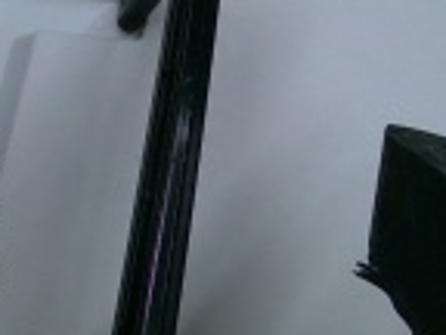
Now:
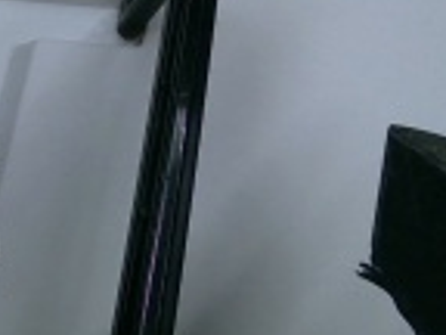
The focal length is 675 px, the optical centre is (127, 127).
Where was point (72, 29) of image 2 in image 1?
[72, 22]
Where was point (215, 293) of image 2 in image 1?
[213, 282]
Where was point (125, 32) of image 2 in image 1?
[125, 25]
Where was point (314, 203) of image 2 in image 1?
[311, 194]
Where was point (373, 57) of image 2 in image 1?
[369, 53]
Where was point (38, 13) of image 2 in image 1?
[39, 6]
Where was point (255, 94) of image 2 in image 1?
[253, 87]
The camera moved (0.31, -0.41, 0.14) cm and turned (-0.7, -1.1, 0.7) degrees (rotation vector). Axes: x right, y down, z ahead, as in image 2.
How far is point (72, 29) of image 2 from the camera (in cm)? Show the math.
Same point in image 1: (72, 22)
Lens distortion: small
Corrected for the turn = (72, 22) rotated by (0.7, 1.1, -0.7) degrees = (84, 14)
Disparity in y = 14 - 29 = -15 px
Pixels from centre = 14 - 127 = -113 px
Depth = (focal length * move down - pixels from centre * move ahead) / disparity = (675 * (-0.41) - (-113) * 0.14) / (-15) = (-276.75 - (-15.82)) / (-15) = -260.93 / (-15) = 17.4 cm
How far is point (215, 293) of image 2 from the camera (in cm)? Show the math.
Same point in image 1: (213, 282)
Lens distortion: small
Corrected for the turn = (213, 282) rotated by (0.7, 1.1, -0.7) degrees = (228, 273)
Disparity in y = 273 - 293 = -20 px
Pixels from centre = 273 - 127 = 146 px
Depth = (focal length * move down - pixels from centre * move ahead) / disparity = (675 * (-0.41) - 146 * 0.14) / (-20) = (-276.75 - 20.44) / (-20) = -297.19 / (-20) = 14.9 cm
